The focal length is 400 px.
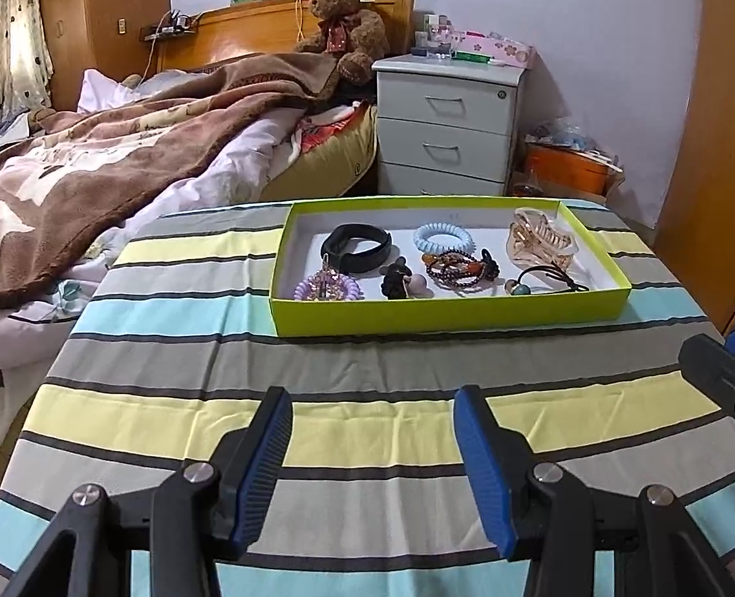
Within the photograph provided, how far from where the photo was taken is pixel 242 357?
0.863 ft

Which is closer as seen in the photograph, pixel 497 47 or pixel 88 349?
pixel 88 349

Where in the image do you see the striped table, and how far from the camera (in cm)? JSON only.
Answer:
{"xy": [364, 430], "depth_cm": 22.3}

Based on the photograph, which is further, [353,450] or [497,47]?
[497,47]

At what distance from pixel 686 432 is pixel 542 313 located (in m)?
0.145

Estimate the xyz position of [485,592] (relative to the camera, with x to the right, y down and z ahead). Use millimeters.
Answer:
(56, 141, 146)

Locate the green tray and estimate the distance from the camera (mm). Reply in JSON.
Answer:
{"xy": [442, 311], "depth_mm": 267}

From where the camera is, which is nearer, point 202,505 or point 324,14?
point 202,505

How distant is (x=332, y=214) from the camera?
1.258ft

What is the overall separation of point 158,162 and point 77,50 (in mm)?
1628

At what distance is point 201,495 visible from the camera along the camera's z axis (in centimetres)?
7.0

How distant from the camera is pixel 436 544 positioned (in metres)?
0.168

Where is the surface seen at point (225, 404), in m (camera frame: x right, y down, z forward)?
(-0.090, 0.067, 0.234)

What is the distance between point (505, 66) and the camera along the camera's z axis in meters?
1.032

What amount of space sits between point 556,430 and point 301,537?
0.524 feet

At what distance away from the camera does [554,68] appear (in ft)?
3.727

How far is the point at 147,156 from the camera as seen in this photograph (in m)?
0.808

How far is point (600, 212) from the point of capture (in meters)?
0.435

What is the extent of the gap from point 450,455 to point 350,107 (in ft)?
3.671
